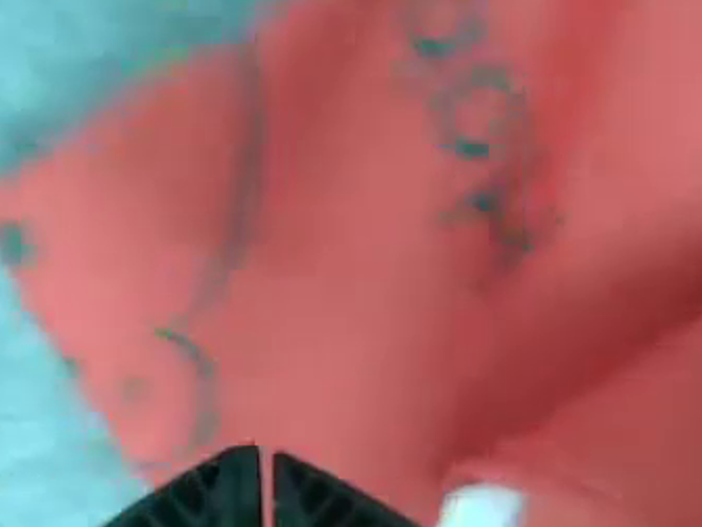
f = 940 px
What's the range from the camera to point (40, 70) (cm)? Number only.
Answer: 17.3
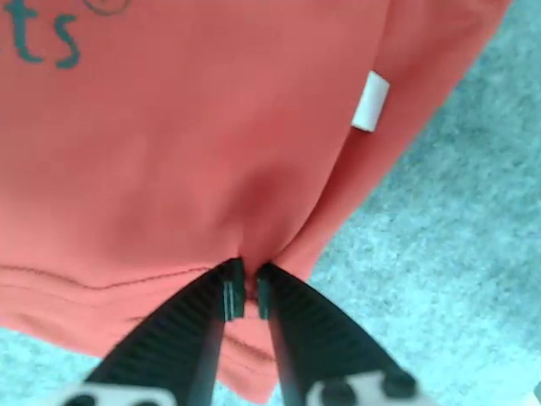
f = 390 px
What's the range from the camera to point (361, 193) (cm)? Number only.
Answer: 12.6
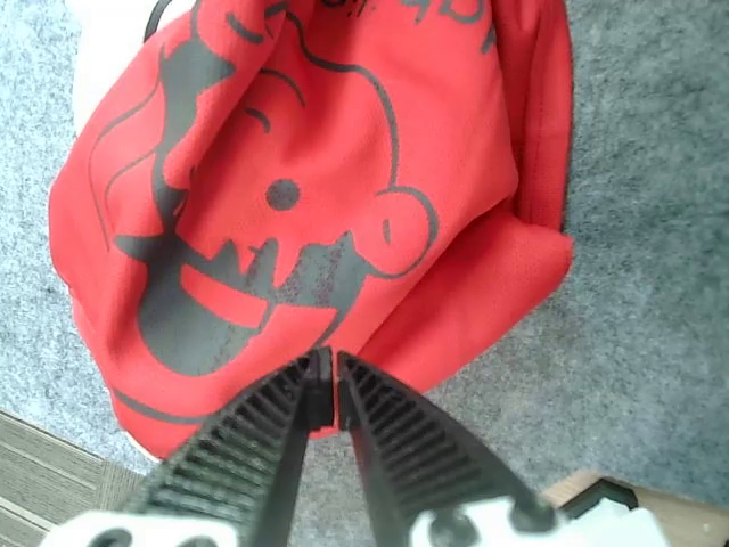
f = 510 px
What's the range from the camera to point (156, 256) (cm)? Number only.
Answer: 15.2
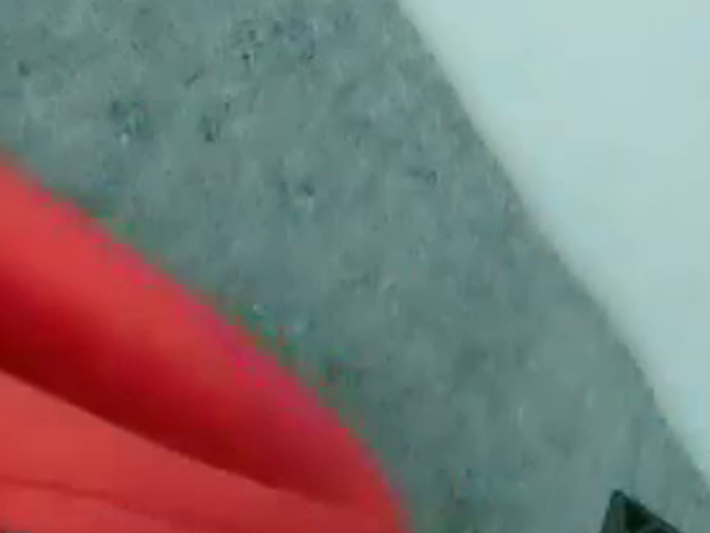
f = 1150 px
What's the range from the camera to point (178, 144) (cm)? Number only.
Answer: 27.0
